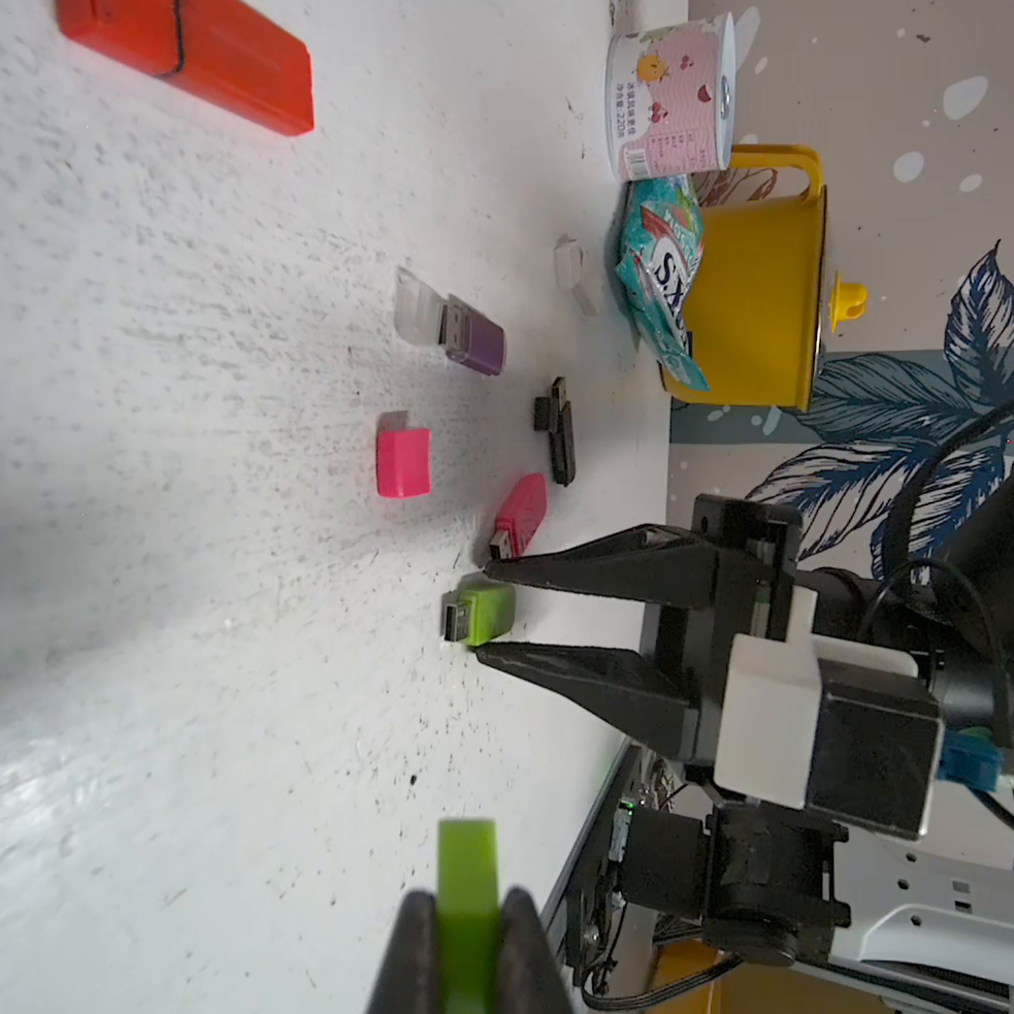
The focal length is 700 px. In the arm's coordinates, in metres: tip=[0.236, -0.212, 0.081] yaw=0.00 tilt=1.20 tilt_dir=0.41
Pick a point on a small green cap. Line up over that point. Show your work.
Small green cap: pixel (464, 939)
Spot straight below the gripper: (106, 820)
Error right in the picture ≈ -0.008 m (as if seen from straight overhead; perspective puts the point's pixel right of the landing spot)
Error up in the picture ≈ 0.003 m
Picture right, in the arm's axes = (cos(yaw), sin(yaw)) = (cos(0.00), sin(0.00)) = (1.000, 0.000)
Picture up, in the arm's axes = (-sin(yaw), cos(yaw)) = (0.000, 1.000)
Move = error right × picture right + error up × picture up = -0.008 × (1.000, 0.000) + 0.003 × (0.000, 1.000) = (-0.008, 0.003) m
Goal = tip + move = (0.236, -0.212) + (-0.008, 0.003) = (0.228, -0.209) m
Length of the move = √((-0.008)² + 0.003²) = 0.009 m
Already lined up (within 0.02 m)? 0.009 < 0.02, so yes
